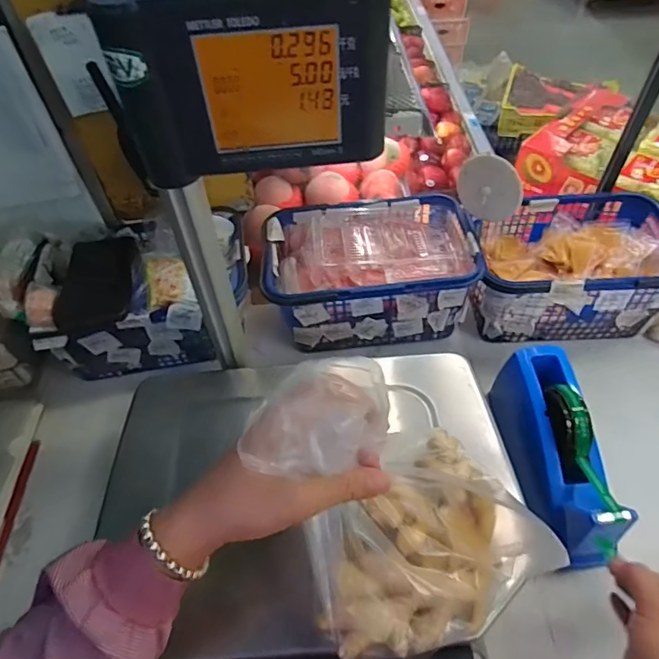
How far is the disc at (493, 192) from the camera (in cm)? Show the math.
Opposite edges: (489, 154), (489, 222)
Physical span ≈ 8.4 cm
Apparent span = 222 − 154 = 68 px
Focal length ≈ 490 px
Depth = focal length × physical span ÷ apparent span = 490 × 8.4 ÷ 68 = 60.5 cm
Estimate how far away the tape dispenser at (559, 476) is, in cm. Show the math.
Opposite edges: (513, 354), (606, 564)
Physical span ≈ 24.7 cm
Apparent span = √((606 − 513)² + (564 − 354)²) = 230 px
Depth = focal length × physical span ÷ apparent span = 490 × 24.7 ÷ 230 = 52.6 cm
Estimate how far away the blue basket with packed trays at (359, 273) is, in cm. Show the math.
Opposite edges: (261, 285), (484, 261)
Physical span ≈ 31.1 cm
Apparent span = √((484 − 261)² + (285 − 261)²) = 224 px
Depth = focal length × physical span ÷ apparent span = 490 × 31.1 ÷ 224 = 68.0 cm
